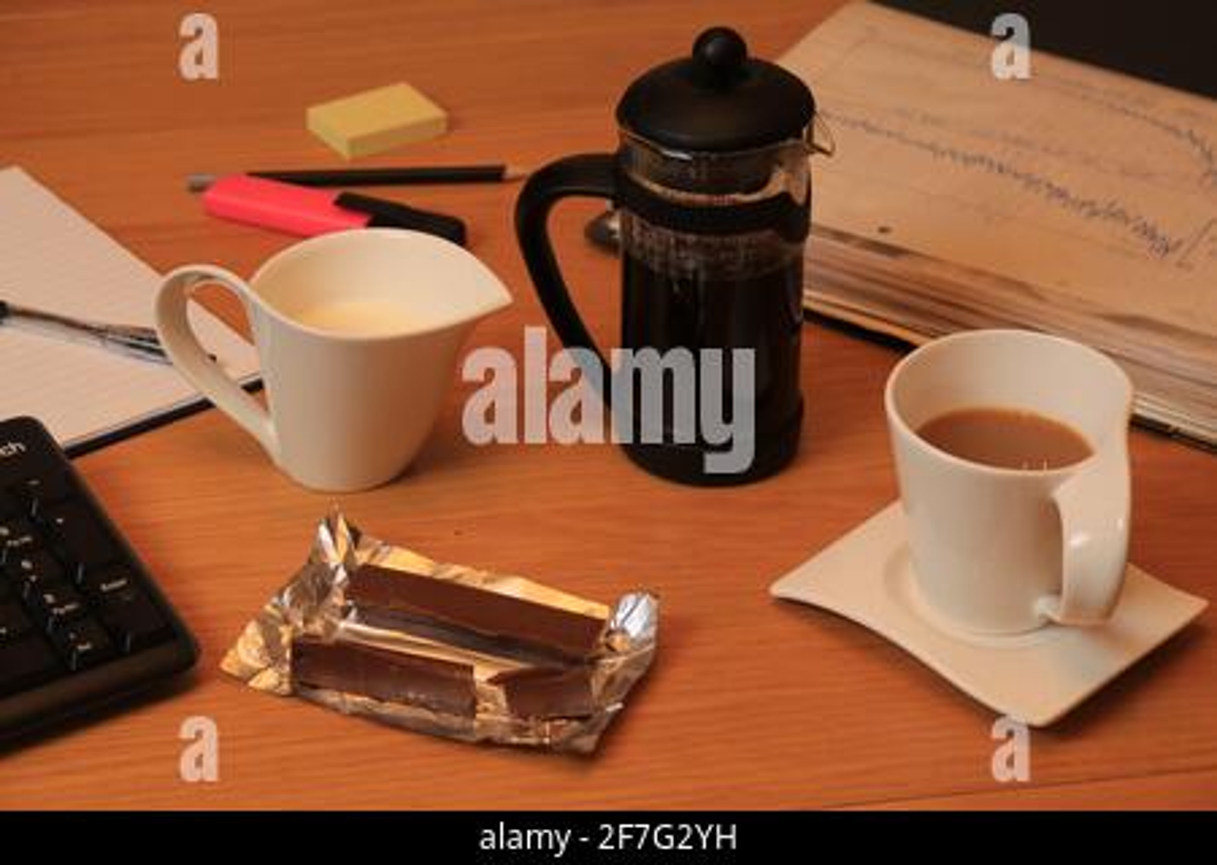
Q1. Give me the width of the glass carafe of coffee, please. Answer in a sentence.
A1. The width of the glass carafe of coffee is 10.7 centimetres.

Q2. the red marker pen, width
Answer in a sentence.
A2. The estimated width of the red marker pen is 2.2 centimetres.

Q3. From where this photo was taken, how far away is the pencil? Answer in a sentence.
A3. Relative to the camera, the pencil sits at a depth of 139.0 centimetres.

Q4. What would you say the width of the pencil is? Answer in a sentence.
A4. The true width of the pencil is 0.8 centimetres.

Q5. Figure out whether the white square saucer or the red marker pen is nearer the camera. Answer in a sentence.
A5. Comparing how far the red marker pen and the white square saucer are from the camera, the nearer is the white square saucer.

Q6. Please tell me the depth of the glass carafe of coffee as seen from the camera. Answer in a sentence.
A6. The camera is separated from the glass carafe of coffee by 114.2 centimetres.

